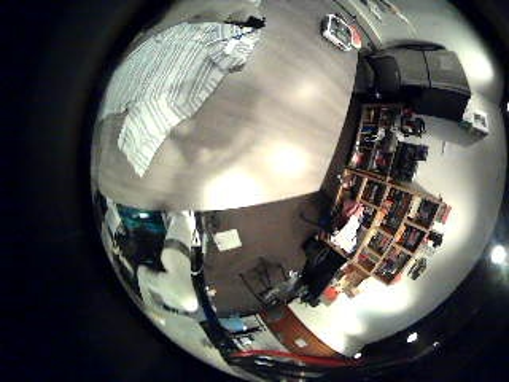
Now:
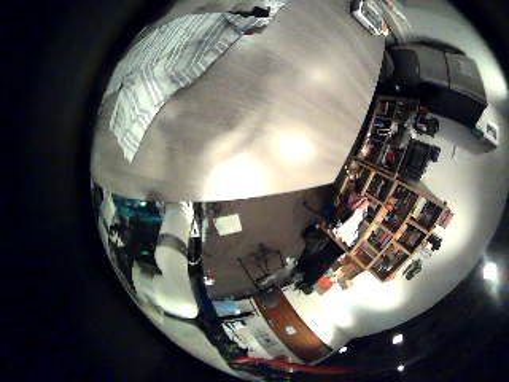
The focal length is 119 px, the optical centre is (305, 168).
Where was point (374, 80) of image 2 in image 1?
[348, 93]
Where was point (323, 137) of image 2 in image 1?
[304, 151]
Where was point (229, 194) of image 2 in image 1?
[228, 204]
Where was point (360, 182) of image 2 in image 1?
[354, 190]
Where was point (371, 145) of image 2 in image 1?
[361, 153]
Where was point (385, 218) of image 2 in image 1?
[383, 222]
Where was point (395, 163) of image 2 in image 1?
[385, 167]
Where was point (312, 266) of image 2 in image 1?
[315, 278]
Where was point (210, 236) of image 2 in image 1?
[210, 249]
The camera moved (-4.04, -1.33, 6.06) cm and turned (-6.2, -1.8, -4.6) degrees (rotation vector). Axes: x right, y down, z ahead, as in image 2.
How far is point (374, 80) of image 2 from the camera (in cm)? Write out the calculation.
Match in image 1: (348, 93)
Lens distortion: too large to triangulate
Depth ≈ 40.0 cm
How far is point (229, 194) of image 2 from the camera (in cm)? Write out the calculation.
Match in image 1: (228, 204)
Lens distortion: too large to triangulate
Depth ≈ 26.5 cm
